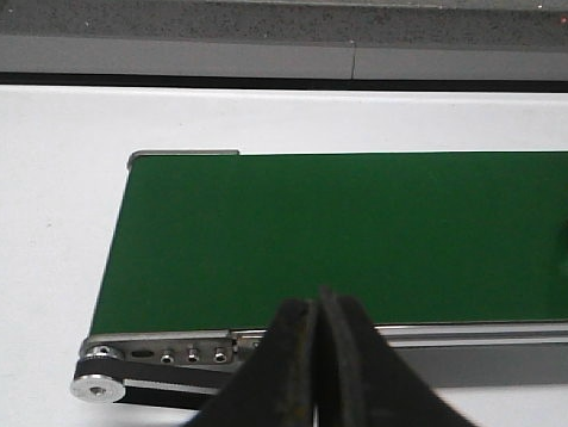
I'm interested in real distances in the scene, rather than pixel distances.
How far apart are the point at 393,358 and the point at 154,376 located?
0.834 ft

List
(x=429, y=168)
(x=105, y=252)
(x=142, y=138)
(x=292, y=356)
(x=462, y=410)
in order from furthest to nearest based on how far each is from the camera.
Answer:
1. (x=142, y=138)
2. (x=105, y=252)
3. (x=429, y=168)
4. (x=462, y=410)
5. (x=292, y=356)

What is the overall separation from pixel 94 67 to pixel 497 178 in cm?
40.7

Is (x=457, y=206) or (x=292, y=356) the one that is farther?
(x=457, y=206)

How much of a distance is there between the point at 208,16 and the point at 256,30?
0.151 ft

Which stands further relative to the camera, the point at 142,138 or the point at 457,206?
the point at 142,138

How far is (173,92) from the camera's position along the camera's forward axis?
0.605m

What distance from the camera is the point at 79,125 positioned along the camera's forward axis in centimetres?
56.3

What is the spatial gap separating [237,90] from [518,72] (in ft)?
0.958

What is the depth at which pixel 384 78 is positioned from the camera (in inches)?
23.88

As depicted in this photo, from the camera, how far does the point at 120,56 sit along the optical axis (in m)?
0.590

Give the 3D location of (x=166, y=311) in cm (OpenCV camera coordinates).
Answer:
(-6.6, 5.5, 33.5)

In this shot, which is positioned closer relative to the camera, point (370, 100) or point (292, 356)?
point (292, 356)

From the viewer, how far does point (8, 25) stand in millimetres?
566

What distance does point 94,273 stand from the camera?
0.442 m

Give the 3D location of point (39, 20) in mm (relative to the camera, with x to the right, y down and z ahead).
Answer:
(-226, -179, 560)

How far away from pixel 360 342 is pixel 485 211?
0.328m

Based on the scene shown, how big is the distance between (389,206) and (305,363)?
1.049 ft

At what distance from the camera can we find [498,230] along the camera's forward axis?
379 mm

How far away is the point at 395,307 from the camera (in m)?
0.339

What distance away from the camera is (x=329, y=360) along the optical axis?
0.314 feet

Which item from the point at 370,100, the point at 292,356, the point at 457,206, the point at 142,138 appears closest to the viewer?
the point at 292,356

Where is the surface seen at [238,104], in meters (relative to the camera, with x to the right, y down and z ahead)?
(-0.045, -0.110, 0.593)
